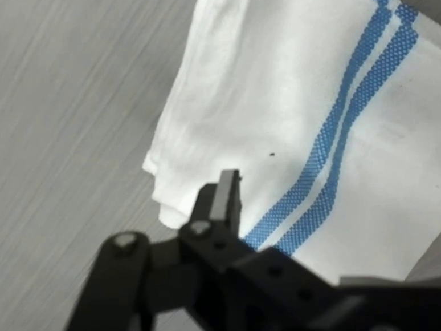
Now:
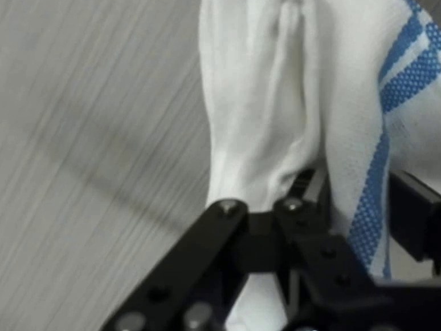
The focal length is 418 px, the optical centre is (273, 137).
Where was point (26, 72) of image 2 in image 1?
[90, 24]
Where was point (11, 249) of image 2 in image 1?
[65, 159]
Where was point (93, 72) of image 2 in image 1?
[142, 29]
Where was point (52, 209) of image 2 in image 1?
[99, 131]
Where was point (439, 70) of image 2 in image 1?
[404, 59]
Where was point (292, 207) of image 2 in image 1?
on the gripper
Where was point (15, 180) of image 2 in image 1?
[73, 106]
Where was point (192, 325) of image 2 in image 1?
on the gripper
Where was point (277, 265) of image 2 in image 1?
on the gripper
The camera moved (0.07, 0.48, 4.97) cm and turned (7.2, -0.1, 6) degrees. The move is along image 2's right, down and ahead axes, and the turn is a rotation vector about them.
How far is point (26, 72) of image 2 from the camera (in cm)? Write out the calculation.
Same point in image 1: (90, 24)
Lens distortion: small
Without the rotation = (90, 24) rotated by (-7.2, 0.1, -6) degrees = (87, 98)
Parallax in x = 87 − 26 = 61 px
Pixels from centre = 87 − 273 = -186 px
Depth = (focal length × move right − pixels from centre × move ahead) ÷ parallax = (418 × 0.07 − (-186) × 4.97) ÷ 61 = (29.26 − (-924.42)) ÷ 61 = 953.68 ÷ 61 = 15.6 cm
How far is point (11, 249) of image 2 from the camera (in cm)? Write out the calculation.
Same point in image 1: (65, 159)
Lens distortion: small
Without the rotation = (65, 159) rotated by (-7.2, 0.1, -6) degrees = (68, 234)
Parallax in x = 68 − 11 = 57 px
Pixels from centre = 68 − 273 = -205 px
Depth = (focal length × move right − pixels from centre × move ahead) ÷ parallax = (418 × 0.07 − (-205) × 4.97) ÷ 57 = (29.26 − (-1018.85)) ÷ 57 = 1048.11 ÷ 57 = 18.4 cm
